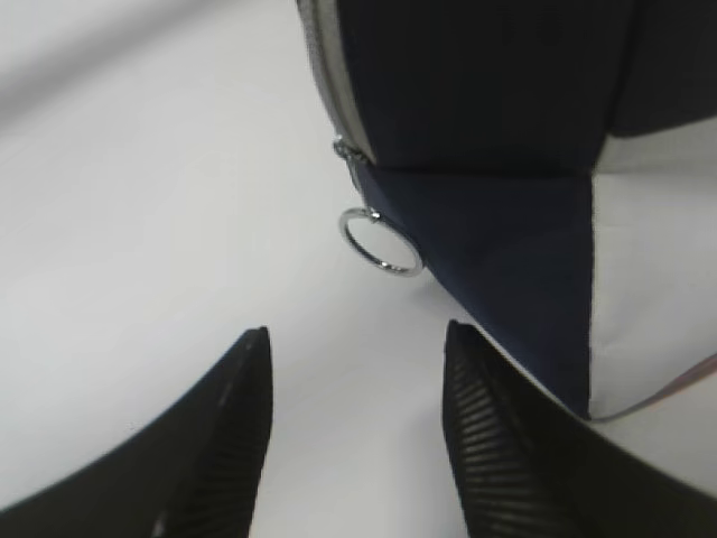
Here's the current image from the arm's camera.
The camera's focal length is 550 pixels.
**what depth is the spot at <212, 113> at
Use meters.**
The spot at <212, 113> has a depth from the camera of 0.35 m.

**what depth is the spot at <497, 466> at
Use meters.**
The spot at <497, 466> has a depth from the camera of 0.08 m.

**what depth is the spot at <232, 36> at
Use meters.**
The spot at <232, 36> has a depth from the camera of 0.40 m.

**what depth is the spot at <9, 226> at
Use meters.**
The spot at <9, 226> has a depth from the camera of 0.33 m.

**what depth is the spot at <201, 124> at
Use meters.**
The spot at <201, 124> has a depth from the camera of 0.35 m.

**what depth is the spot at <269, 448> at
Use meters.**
The spot at <269, 448> has a depth from the camera of 0.21 m.

